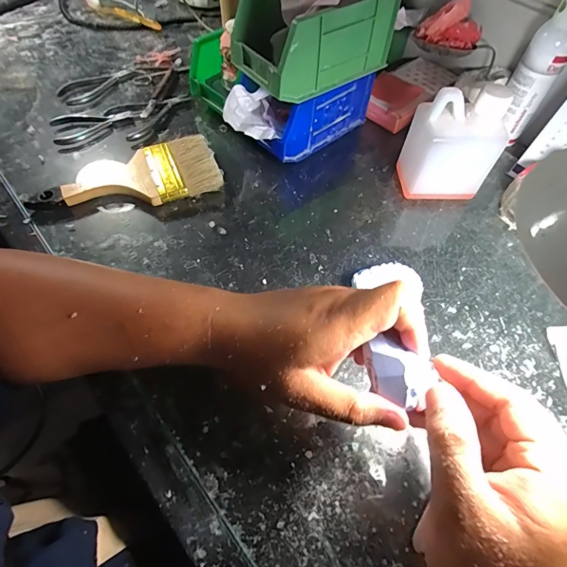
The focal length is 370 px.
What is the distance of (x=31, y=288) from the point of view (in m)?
0.29

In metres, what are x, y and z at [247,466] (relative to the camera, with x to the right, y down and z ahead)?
(-0.030, 0.150, 0.304)

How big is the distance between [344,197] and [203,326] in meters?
0.28

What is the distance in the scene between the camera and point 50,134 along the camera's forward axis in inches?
20.36

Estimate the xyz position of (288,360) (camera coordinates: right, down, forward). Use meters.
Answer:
(0.003, 0.050, 0.242)

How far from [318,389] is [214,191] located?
0.989 ft

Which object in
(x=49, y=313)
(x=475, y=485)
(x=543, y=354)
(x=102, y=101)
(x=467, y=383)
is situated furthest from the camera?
(x=102, y=101)

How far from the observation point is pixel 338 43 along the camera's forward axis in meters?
0.40

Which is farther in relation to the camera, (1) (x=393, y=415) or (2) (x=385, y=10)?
(2) (x=385, y=10)

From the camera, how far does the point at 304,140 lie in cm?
48.4

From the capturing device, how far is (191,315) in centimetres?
27.4

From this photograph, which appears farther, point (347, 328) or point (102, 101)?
point (102, 101)

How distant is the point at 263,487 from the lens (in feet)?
0.97

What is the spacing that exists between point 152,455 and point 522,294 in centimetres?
40.1

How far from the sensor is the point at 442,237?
440mm

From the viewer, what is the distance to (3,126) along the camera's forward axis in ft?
1.70

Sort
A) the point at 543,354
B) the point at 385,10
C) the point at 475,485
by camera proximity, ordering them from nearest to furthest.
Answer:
the point at 475,485
the point at 543,354
the point at 385,10

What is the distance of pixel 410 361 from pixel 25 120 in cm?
60.1

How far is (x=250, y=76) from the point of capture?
444 millimetres

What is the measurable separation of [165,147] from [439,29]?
1.202ft

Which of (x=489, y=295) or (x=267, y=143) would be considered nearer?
(x=489, y=295)

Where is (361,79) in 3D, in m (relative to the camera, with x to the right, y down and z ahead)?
(0.101, -0.263, 0.479)

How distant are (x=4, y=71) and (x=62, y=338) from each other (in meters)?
0.57
